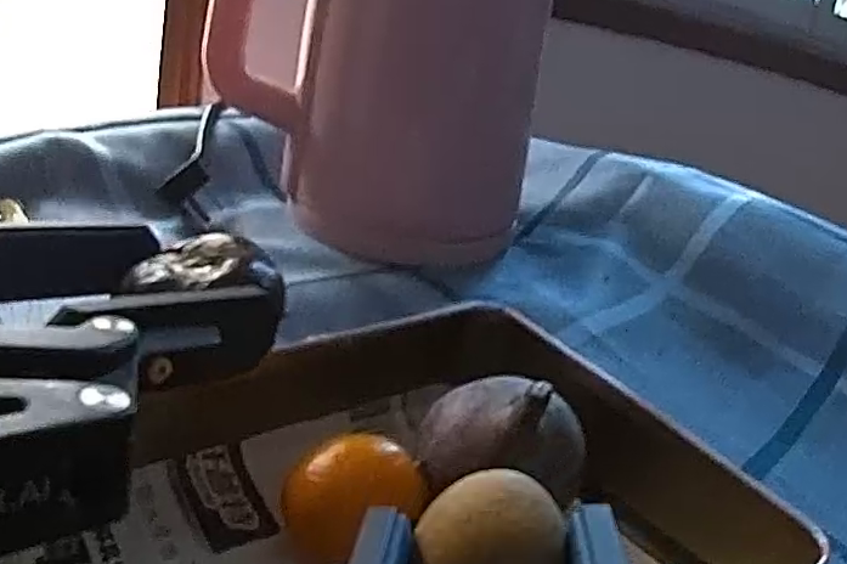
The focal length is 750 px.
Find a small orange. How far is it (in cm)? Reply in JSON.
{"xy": [357, 471], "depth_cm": 19.3}
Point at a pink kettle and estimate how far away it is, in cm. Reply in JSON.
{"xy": [405, 113], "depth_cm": 36.3}
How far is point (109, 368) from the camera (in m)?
0.106
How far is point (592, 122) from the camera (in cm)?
120.6
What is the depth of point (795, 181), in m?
1.403
